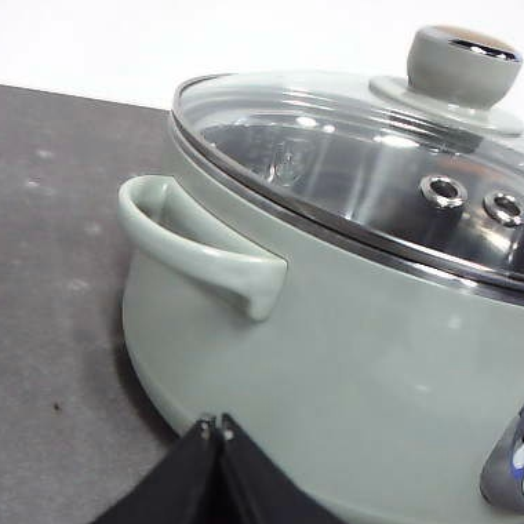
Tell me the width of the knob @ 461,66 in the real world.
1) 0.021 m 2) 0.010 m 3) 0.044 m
3

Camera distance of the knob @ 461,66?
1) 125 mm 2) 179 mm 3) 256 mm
3

